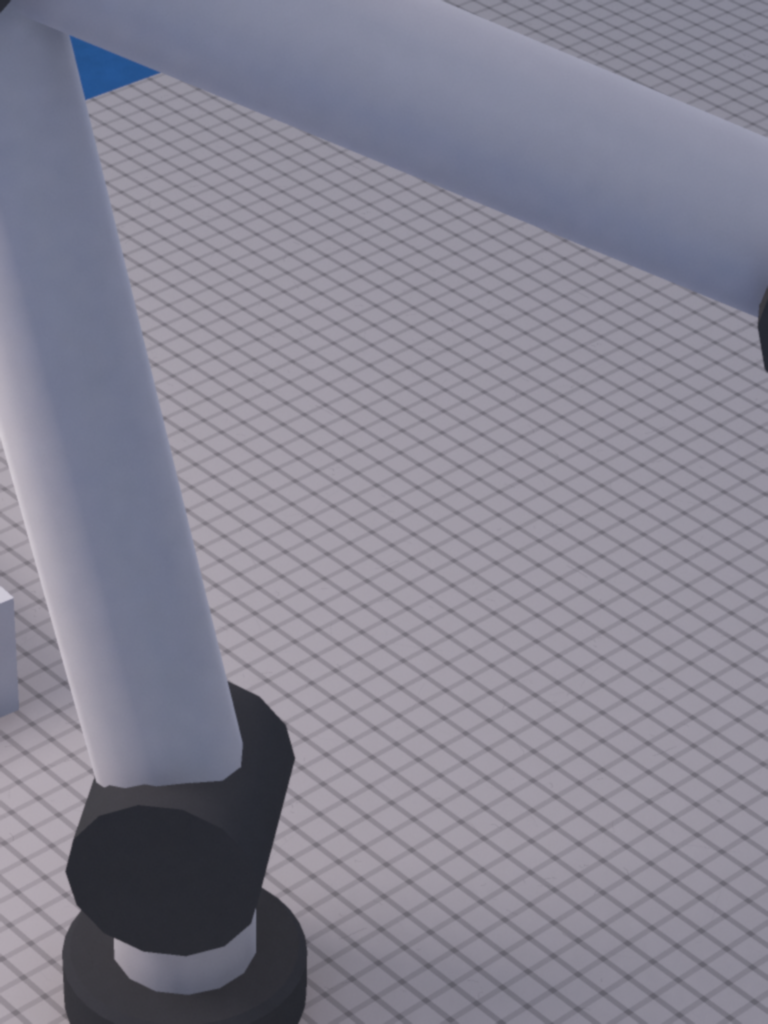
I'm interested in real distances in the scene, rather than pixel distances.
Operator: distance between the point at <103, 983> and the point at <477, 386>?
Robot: 0.6 m
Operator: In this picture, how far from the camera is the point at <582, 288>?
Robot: 2.1 m
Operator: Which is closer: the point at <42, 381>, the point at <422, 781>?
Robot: the point at <42, 381>
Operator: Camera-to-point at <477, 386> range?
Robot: 2.0 m
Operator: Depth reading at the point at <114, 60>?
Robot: 4.2 m
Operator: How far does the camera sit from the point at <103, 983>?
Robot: 1.5 m
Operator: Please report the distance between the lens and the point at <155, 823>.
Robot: 1.4 m
